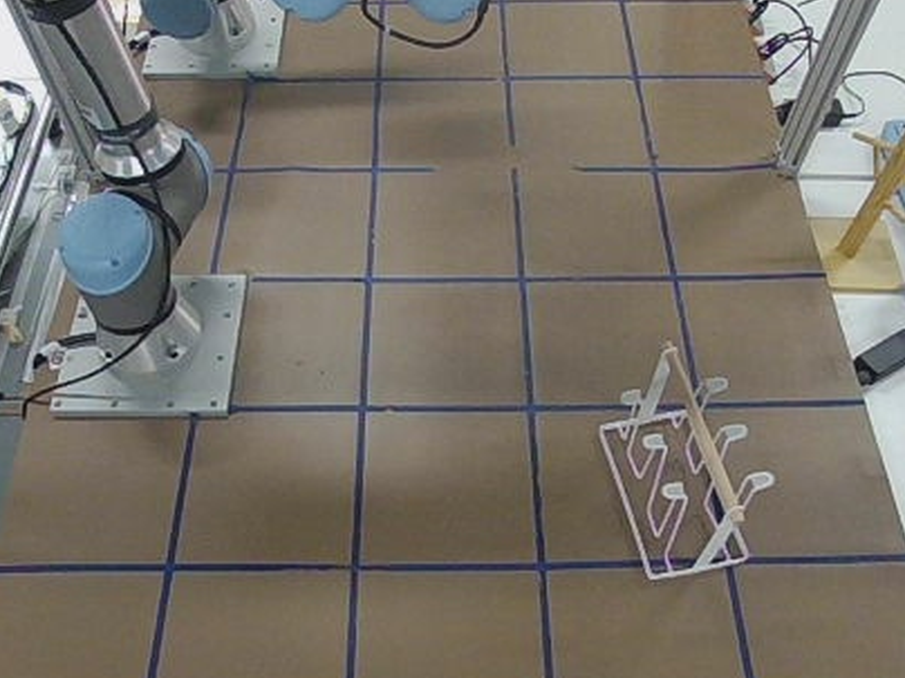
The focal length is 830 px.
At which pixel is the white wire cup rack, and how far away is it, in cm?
(675, 497), 94.7 cm
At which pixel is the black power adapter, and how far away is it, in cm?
(872, 363), 127.7 cm
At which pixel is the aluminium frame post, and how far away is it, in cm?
(820, 92), 126.8 cm
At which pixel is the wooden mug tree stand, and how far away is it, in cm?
(870, 251), 140.0 cm
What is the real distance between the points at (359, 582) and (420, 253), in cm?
56.0
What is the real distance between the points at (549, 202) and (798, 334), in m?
0.452
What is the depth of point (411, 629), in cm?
102.3
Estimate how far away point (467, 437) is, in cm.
115.8
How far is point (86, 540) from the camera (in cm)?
108.5
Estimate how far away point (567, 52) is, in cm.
157.5
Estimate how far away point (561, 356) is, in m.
1.223
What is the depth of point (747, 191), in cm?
139.2
